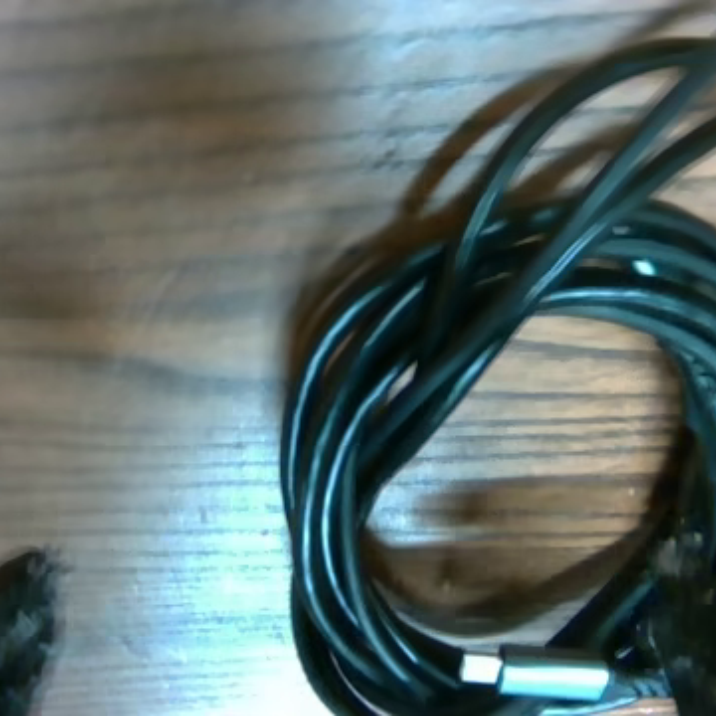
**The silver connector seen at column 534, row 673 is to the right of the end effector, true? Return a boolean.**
true

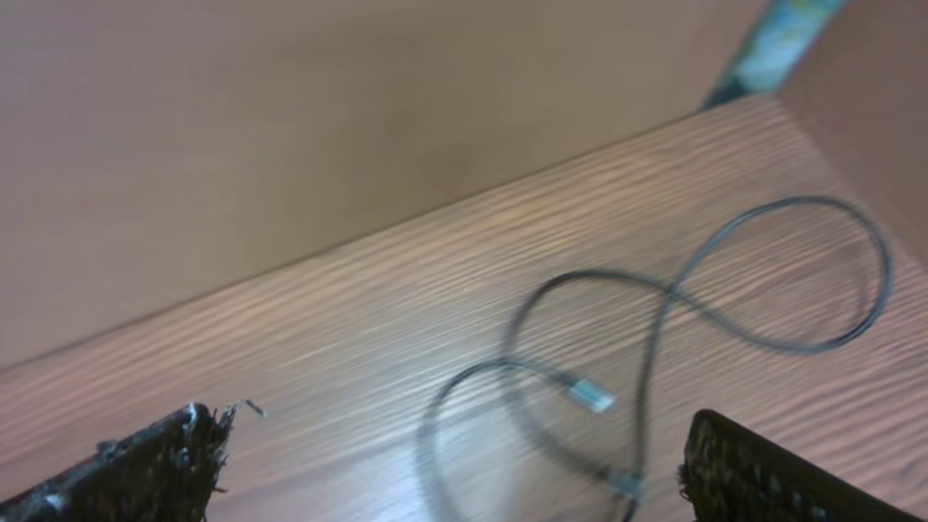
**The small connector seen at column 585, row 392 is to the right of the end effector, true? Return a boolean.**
true

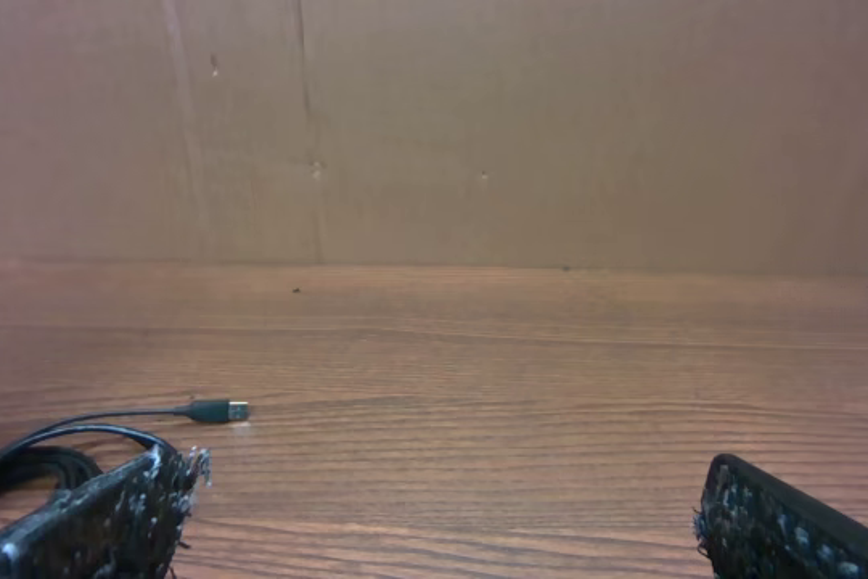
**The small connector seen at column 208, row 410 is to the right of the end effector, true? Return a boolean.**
false

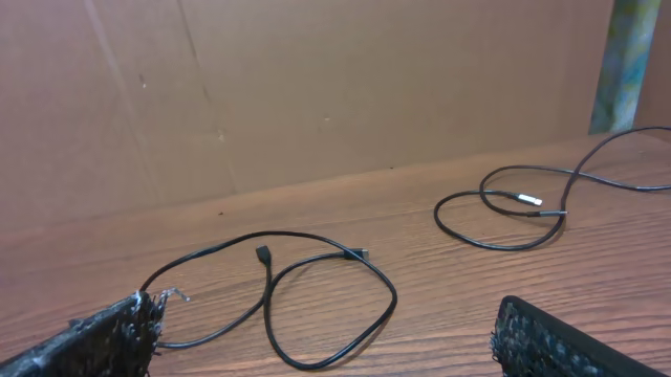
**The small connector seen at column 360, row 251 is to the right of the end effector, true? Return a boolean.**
true

